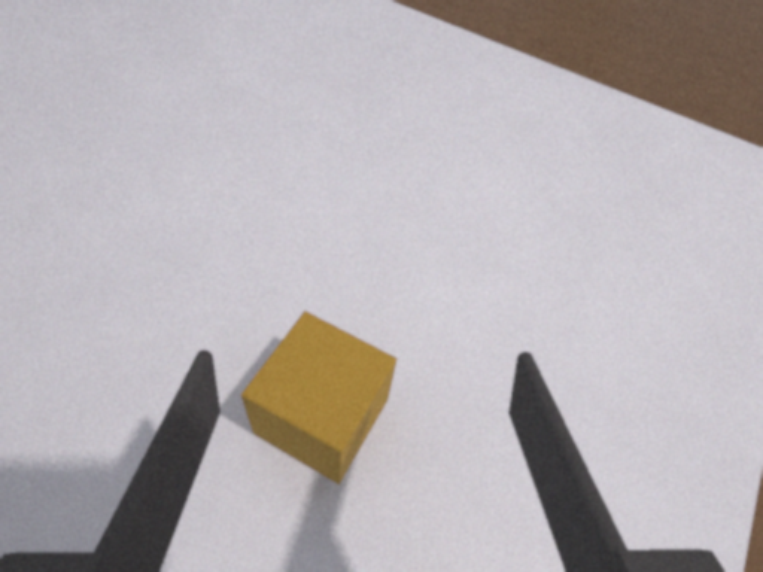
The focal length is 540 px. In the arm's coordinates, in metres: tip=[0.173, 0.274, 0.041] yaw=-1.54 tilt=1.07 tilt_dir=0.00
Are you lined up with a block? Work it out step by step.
Block: pixel (319, 395)
Spot straight below the gripper: (351, 495)
Gap right in the picture ≈ -0.014 m
Gap up in the picture ≈ 0.024 m
Picture right, in the arm's axes = (cos(yaw), sin(yaw)) = (cos(-1.54), sin(-1.54)) = (0.031, -1.000)
Picture up, in the arm's axes = (-sin(yaw), cos(yaw)) = (1.000, 0.031)
Move = gap right × picture right + gap up × picture up = -0.014 × (0.031, -1.000) + 0.024 × (1.000, 0.031) = (0.024, 0.015) m
Goal = tip + move = (0.173, 0.274) + (0.024, 0.015) = (0.197, 0.289) m
Length of the move = √(0.024² + 0.015²) = 0.028 m
Lined up (within 0.02 m)? 0.028 ≥ 0.02, so no
